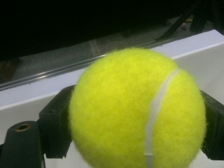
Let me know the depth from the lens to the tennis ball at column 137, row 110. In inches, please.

2.2 in

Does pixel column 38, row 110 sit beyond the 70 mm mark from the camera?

yep

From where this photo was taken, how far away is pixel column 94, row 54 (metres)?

1.282 m

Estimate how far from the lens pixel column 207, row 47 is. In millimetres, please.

142 mm

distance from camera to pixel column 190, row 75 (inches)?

6.5 in

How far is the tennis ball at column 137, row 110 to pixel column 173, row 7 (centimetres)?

135.3 cm

